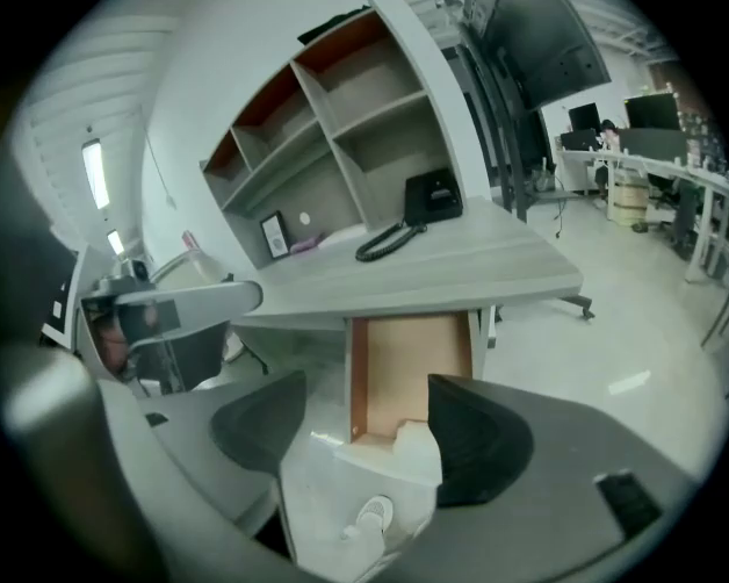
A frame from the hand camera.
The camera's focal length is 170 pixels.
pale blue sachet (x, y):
not found
camera range to the open drawer (cm):
28
desk position in the image:
<457, 268>
